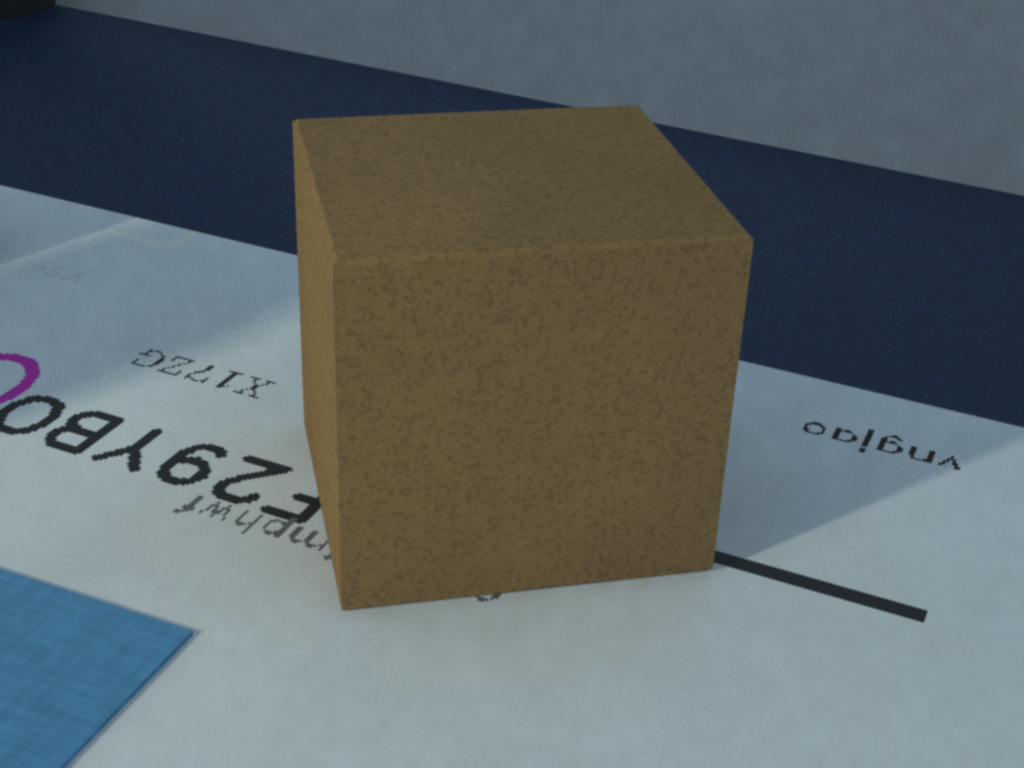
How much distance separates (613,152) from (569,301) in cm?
4.4

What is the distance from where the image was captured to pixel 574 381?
25.4 cm

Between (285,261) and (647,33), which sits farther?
(647,33)

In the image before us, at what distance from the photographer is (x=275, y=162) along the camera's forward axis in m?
2.649

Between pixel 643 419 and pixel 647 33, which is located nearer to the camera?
pixel 643 419

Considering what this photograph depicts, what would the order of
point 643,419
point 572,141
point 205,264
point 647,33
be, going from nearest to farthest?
point 643,419, point 572,141, point 205,264, point 647,33

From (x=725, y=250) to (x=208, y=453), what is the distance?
122mm

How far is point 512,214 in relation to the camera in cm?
25.2

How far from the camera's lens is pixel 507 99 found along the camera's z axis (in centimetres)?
298.1

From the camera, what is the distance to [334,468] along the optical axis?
259mm

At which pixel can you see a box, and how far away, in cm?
(513,349), 24.8 cm

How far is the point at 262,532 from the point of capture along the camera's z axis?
288 millimetres

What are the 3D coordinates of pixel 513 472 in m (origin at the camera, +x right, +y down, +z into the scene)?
(0.000, 0.015, 0.261)

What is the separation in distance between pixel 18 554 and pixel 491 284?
10.7 centimetres

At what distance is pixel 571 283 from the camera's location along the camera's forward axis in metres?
0.245

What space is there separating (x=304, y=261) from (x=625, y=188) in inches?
2.55

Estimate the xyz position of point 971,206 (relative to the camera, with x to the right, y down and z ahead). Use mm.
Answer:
(788, -304, 2586)

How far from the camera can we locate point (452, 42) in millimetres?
3016
